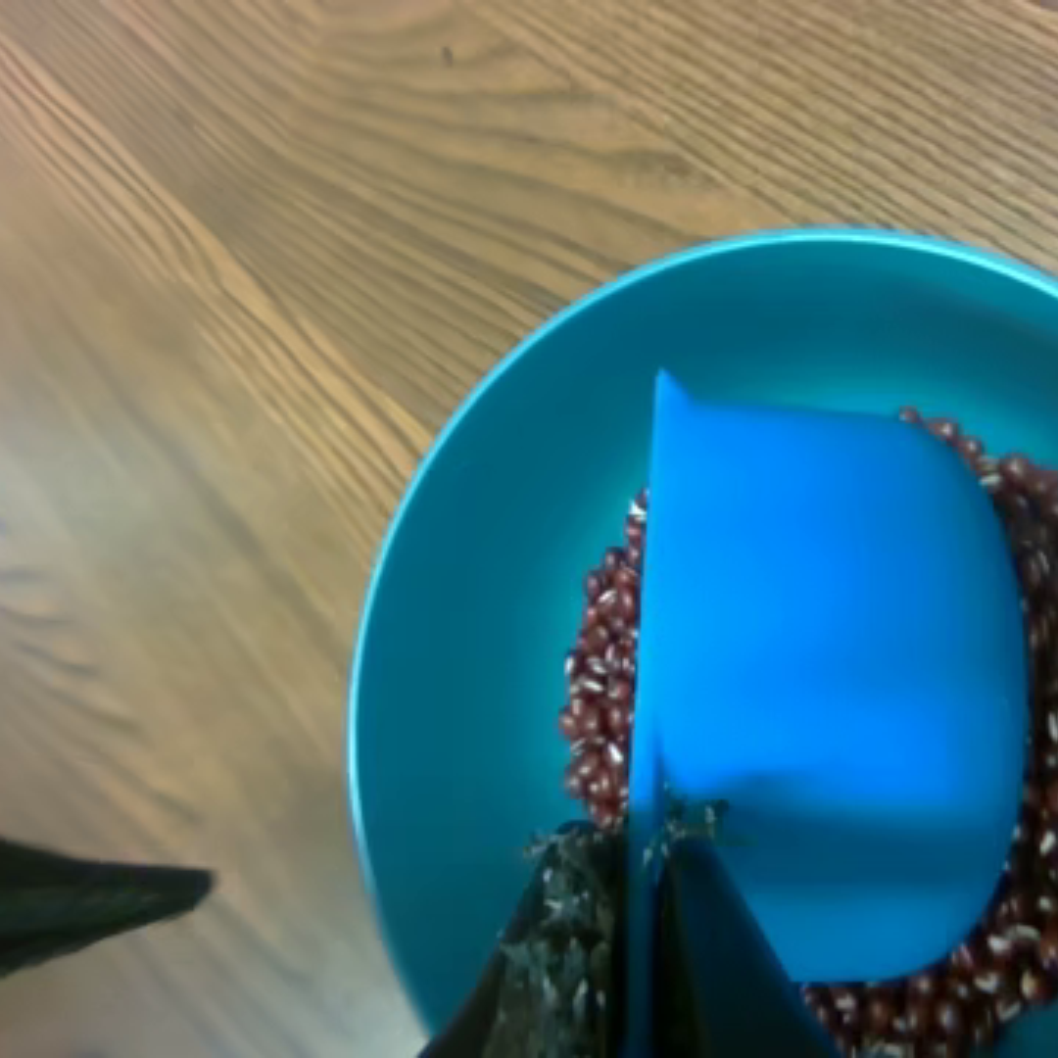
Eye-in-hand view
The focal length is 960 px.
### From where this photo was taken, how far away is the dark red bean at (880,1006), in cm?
around 18.8cm

